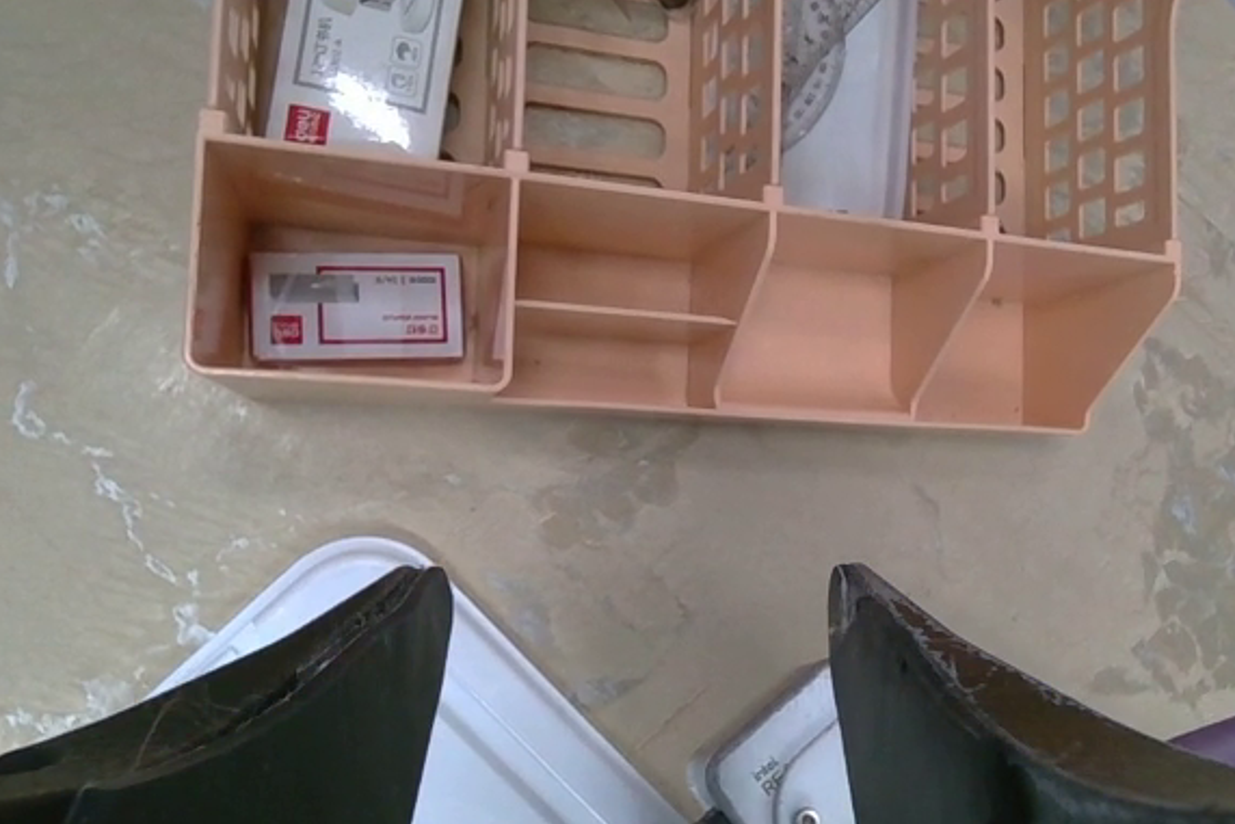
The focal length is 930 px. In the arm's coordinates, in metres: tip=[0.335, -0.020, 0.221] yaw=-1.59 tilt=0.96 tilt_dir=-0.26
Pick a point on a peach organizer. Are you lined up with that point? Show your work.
Peach organizer: at (844, 293)
Spot straight below the gripper: (483, 545)
Error right in the image ≈ 0.132 m
Error up in the image ≈ 0.098 m
Image right, in the arm's axes = (cos(yaw), sin(yaw)) = (cos(-1.59), sin(-1.59)) = (-0.019, -1.000)
Image up, in the arm's axes = (-sin(yaw), cos(yaw)) = (1.000, -0.019)
Move = error right × image right + error up × image up = 0.132 × (-0.019, -1.000) + 0.098 × (1.000, -0.019) = (0.095, -0.134) m
Target = tip + move = (0.335, -0.020) + (0.095, -0.134) = (0.430, -0.154) m
Length of the move = √(0.095² + (-0.134)²) = 0.164 m
Lined up (within 0.02 m)? 0.164 ≥ 0.02, so no
